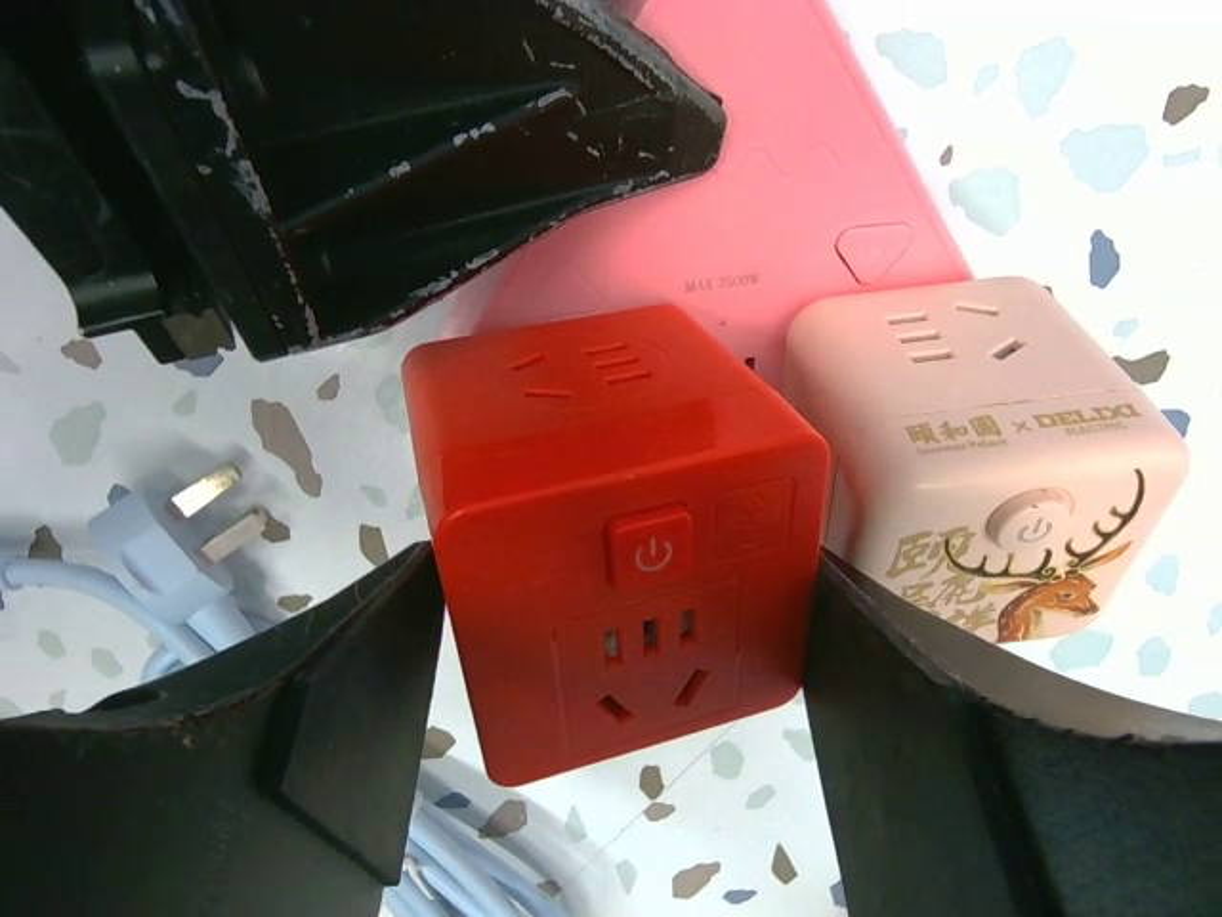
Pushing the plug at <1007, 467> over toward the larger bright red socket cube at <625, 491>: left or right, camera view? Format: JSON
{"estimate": "left"}
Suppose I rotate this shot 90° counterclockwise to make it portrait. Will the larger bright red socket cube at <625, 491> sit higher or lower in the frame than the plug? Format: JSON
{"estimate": "lower"}
